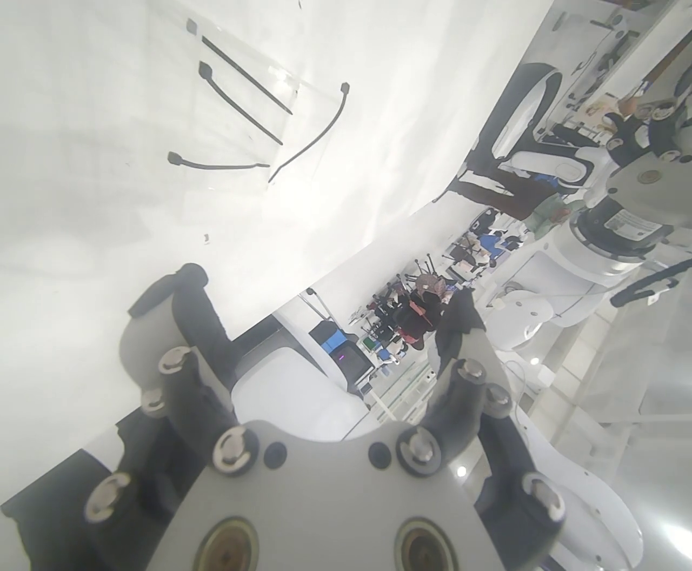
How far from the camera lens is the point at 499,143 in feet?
5.884

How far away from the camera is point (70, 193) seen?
13.2cm

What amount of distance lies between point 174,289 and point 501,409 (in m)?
0.126

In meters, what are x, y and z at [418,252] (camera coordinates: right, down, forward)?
(1.425, -0.513, 4.011)

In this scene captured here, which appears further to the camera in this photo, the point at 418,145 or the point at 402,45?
the point at 418,145

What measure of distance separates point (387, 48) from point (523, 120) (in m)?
2.215

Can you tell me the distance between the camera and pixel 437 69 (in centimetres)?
25.9

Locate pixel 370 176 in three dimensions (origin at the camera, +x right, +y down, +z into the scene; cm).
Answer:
(4.9, -14.1, 31.6)

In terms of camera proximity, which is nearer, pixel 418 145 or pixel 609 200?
pixel 609 200

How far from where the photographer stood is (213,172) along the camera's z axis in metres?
0.177

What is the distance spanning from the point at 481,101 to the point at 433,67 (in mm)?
182

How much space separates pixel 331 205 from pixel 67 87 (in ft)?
0.745

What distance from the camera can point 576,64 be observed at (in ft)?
8.168

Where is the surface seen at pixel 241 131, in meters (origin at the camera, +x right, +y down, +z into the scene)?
(-0.064, -0.107, 0.171)

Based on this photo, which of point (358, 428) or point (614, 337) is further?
point (614, 337)

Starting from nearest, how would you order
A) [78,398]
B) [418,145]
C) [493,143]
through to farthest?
[78,398] → [418,145] → [493,143]

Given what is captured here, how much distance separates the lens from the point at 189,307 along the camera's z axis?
0.097m

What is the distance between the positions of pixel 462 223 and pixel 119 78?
5523mm

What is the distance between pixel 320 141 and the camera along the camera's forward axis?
0.222 meters

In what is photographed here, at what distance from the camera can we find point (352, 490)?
5.3 cm

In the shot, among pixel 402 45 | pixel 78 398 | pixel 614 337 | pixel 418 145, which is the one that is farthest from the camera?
pixel 614 337

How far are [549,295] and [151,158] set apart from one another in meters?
0.407

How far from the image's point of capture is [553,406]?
5766 millimetres
